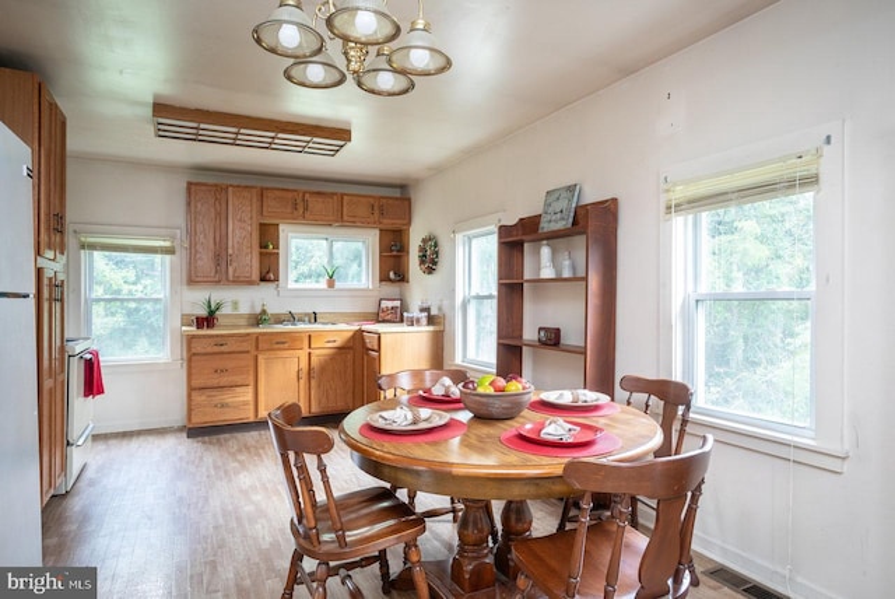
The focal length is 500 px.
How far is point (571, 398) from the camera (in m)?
2.25
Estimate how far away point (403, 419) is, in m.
1.87
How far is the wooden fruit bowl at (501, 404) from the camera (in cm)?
194.1
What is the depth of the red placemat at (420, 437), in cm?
180.9
